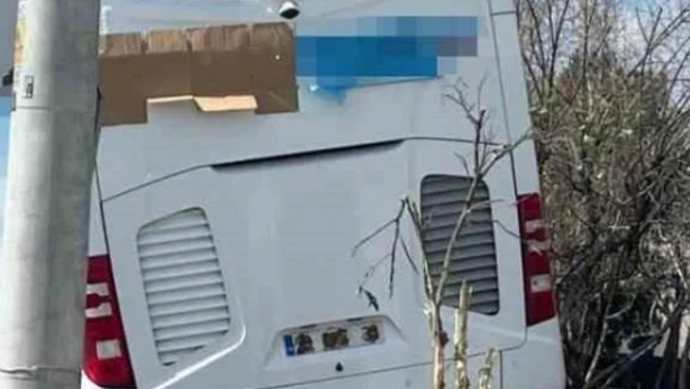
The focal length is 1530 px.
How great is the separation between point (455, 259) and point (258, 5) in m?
1.48

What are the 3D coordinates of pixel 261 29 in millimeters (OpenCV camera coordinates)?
(-382, -754, 7035)

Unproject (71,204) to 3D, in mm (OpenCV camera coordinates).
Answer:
(-941, 33, 5245)

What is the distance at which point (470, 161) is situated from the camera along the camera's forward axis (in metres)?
7.15

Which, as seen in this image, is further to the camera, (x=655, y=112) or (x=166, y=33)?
(x=655, y=112)

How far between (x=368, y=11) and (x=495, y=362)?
5.63ft

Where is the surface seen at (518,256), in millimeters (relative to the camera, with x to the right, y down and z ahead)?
(814, 291, 7202)

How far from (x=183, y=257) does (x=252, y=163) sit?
21.0 inches

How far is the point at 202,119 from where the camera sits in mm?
6978

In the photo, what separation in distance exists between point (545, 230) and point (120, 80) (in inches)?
83.9

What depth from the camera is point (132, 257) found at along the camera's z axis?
6.88 meters

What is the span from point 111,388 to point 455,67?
2.16 meters

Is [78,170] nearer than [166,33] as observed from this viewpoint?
Yes

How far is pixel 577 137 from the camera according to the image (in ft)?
32.0

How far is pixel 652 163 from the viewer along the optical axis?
377 inches

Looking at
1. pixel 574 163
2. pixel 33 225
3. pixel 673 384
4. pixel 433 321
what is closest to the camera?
pixel 33 225

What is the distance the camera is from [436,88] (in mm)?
7121

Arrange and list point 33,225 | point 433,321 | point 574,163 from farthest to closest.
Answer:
point 574,163
point 433,321
point 33,225

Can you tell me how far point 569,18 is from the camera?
12858mm

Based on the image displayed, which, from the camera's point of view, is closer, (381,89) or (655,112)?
(381,89)

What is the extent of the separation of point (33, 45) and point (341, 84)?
208 centimetres

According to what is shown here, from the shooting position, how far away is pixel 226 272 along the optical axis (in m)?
6.94

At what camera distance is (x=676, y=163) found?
32.2ft
